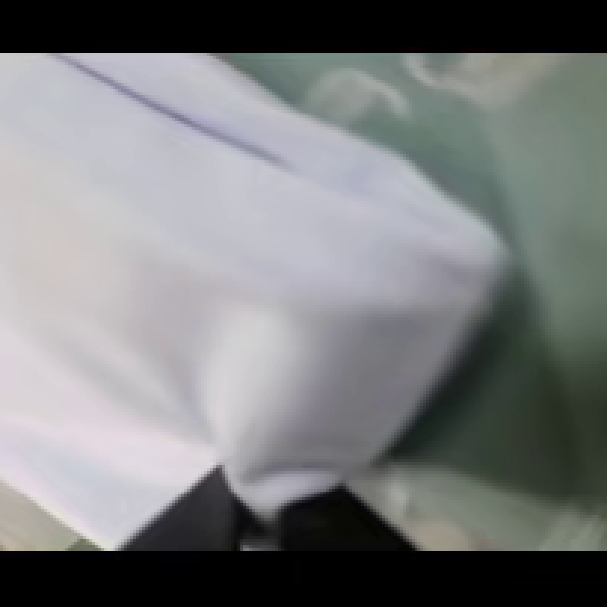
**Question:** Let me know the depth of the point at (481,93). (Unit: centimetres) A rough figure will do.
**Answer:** roughly 11 centimetres

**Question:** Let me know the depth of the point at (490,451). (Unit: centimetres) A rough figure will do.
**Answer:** roughly 15 centimetres

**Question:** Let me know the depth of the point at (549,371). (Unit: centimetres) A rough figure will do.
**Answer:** roughly 13 centimetres

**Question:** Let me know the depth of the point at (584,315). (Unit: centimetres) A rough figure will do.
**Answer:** roughly 12 centimetres

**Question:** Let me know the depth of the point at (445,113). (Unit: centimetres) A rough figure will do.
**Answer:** roughly 11 centimetres

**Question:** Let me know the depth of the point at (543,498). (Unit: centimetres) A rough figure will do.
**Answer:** roughly 14 centimetres

